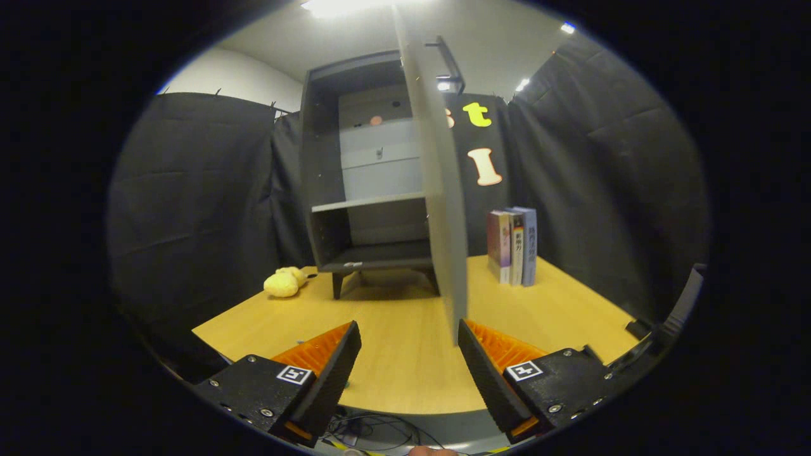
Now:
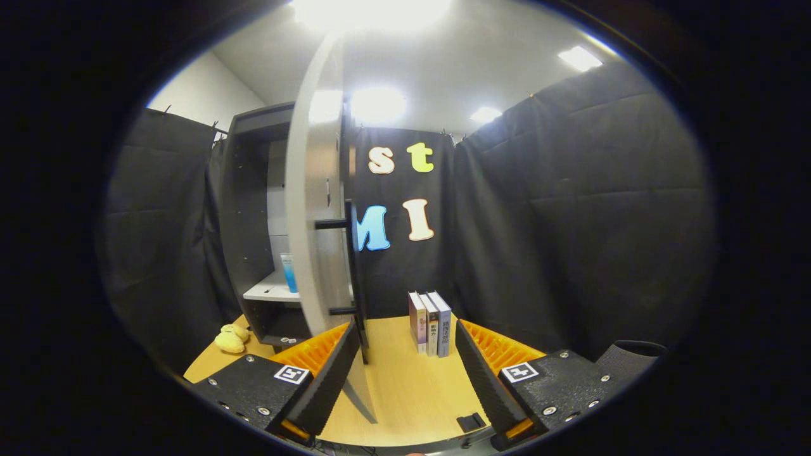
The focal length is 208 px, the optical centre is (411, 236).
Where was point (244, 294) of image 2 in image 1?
[312, 210]
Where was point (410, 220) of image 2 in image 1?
[477, 167]
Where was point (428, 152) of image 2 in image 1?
[483, 110]
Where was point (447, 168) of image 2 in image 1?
[504, 123]
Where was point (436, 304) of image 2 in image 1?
[519, 211]
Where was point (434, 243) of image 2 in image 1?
[503, 187]
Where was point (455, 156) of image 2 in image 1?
[510, 112]
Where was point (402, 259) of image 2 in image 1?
[473, 206]
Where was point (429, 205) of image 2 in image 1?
[493, 154]
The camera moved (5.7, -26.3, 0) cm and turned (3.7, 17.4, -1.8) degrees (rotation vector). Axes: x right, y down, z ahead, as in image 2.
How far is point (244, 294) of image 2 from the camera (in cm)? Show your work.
Same point in image 1: (312, 210)
Lens distortion: too large to triangulate
Estimated depth: about 45.0 cm
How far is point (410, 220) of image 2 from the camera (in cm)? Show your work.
Same point in image 1: (477, 167)
Lens distortion: too large to triangulate
Estimated depth: about 120.3 cm
